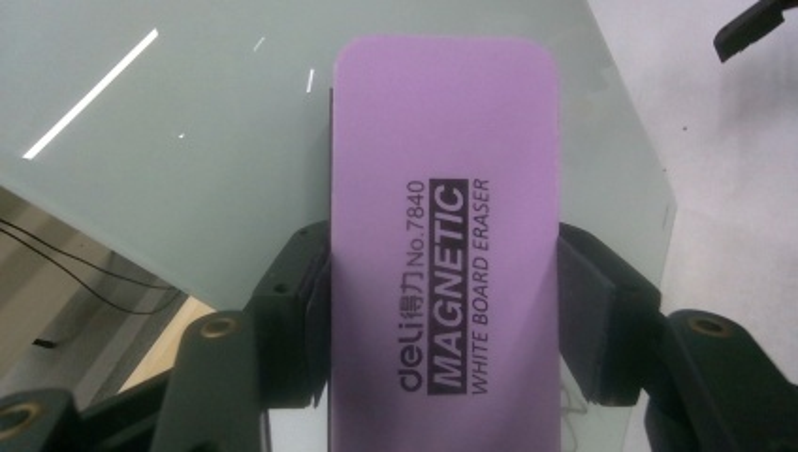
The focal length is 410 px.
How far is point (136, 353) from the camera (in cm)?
128.6
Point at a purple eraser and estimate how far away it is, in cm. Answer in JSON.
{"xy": [446, 196], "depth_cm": 8.6}
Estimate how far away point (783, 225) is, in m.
0.260
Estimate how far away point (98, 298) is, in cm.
148.5
